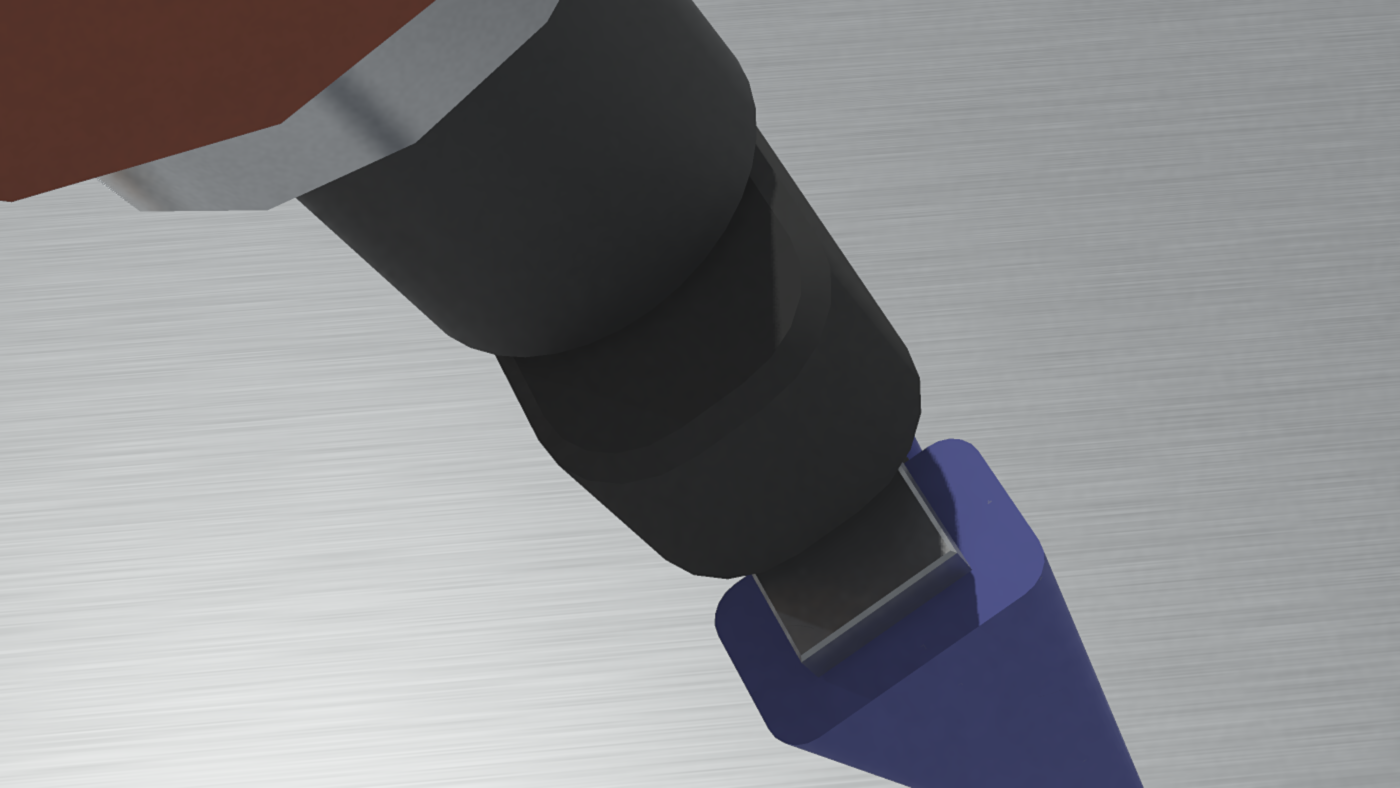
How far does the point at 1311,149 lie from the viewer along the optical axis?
41.40 inches

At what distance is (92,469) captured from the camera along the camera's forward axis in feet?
2.887

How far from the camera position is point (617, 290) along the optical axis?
0.875 ft

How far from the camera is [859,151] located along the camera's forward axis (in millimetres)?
1058

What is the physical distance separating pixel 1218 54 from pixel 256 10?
0.994 m

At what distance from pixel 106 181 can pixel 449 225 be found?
0.124 feet

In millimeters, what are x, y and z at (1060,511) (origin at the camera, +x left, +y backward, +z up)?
(-129, -848, -42)

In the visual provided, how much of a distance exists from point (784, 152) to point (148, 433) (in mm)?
320

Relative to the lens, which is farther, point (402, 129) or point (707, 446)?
point (707, 446)

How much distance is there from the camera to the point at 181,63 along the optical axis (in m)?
0.180

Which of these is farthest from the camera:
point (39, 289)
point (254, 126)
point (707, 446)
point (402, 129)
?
point (39, 289)

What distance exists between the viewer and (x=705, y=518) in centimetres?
27.5

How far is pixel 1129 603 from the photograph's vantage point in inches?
31.78

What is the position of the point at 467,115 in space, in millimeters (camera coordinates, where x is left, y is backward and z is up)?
(24, -240, 28)

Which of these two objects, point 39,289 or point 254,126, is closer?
point 254,126

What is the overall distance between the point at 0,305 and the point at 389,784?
1.100 feet

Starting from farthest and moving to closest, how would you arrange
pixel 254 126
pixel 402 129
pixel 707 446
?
1. pixel 707 446
2. pixel 402 129
3. pixel 254 126

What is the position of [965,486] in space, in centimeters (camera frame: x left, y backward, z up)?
(-3.3, -29.0, -1.1)

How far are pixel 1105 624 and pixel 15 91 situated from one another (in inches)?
25.97

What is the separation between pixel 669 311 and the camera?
0.898ft

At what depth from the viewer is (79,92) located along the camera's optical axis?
6.96 inches

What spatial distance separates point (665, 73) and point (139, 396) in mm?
694
